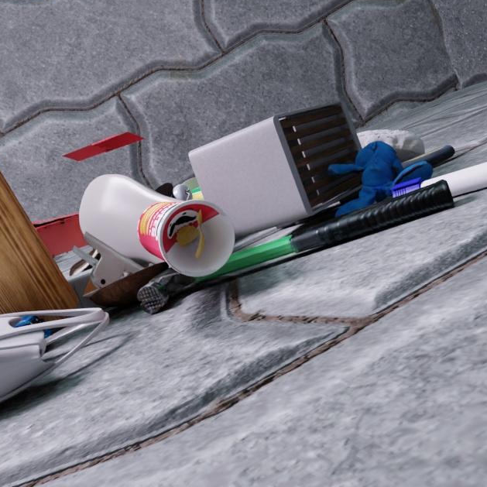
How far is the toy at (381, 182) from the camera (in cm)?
82.4
